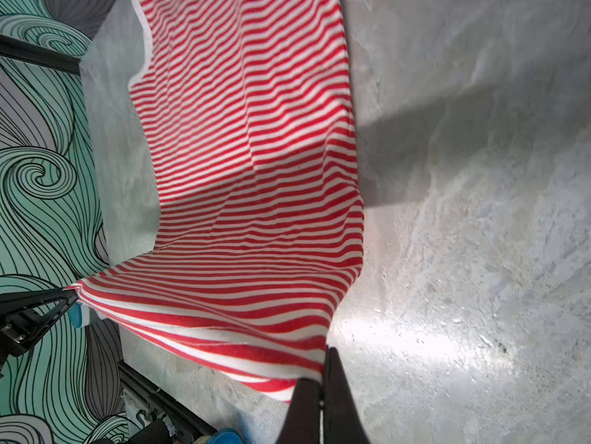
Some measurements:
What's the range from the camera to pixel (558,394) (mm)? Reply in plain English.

It's about 139 millimeters away.

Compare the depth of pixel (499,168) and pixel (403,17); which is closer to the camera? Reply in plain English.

Pixel (499,168) is nearer.

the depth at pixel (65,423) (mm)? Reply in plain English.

The camera is 654 millimeters from pixel (65,423).

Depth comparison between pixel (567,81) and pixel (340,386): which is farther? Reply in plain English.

It would be pixel (567,81).

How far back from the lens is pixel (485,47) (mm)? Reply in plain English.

Its depth is about 144 millimeters.

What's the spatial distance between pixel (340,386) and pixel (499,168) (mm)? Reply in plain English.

I get 157 millimeters.

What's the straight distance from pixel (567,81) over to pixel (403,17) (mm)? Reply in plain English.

Straight line: 110 millimeters.

